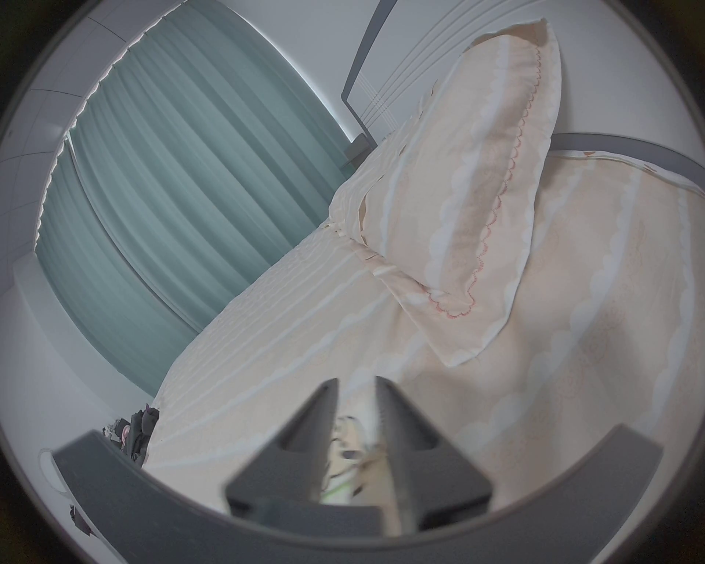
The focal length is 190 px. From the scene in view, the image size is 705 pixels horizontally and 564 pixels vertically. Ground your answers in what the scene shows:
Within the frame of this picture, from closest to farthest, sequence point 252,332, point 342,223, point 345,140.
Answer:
1. point 252,332
2. point 342,223
3. point 345,140

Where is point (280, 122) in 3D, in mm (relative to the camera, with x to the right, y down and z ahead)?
(-442, -995, 916)

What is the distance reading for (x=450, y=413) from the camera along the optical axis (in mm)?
89

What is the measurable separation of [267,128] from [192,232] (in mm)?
823

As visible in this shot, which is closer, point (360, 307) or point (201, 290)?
point (360, 307)

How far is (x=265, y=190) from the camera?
105.3 centimetres

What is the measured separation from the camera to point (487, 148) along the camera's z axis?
4.77 inches

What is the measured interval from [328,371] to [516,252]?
0.191m

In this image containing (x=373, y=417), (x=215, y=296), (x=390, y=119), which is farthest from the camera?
(x=215, y=296)

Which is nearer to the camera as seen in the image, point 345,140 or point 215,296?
point 345,140

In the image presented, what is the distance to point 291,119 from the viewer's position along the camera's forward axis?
0.930 metres

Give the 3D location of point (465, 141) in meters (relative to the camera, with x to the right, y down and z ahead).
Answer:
(0.101, -0.125, 0.129)

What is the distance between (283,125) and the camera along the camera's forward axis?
93.0 cm

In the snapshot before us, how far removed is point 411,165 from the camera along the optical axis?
166mm

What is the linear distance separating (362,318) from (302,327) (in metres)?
0.110

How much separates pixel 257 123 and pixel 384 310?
1.367m

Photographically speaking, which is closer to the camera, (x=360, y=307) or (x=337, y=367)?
(x=337, y=367)

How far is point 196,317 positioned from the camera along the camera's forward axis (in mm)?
1210

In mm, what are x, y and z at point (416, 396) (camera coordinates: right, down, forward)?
(42, 74, 109)

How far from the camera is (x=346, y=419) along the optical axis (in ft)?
0.397

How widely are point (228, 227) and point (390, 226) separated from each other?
1.248 meters

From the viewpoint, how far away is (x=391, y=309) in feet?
0.591

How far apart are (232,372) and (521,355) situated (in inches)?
16.18
